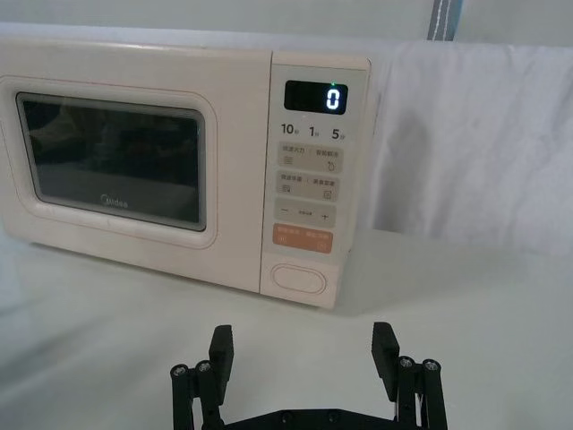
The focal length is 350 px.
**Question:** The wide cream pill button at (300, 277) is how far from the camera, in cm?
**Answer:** 35.8 cm or so.

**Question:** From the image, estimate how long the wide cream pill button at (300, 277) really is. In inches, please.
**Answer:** around 2.2 in

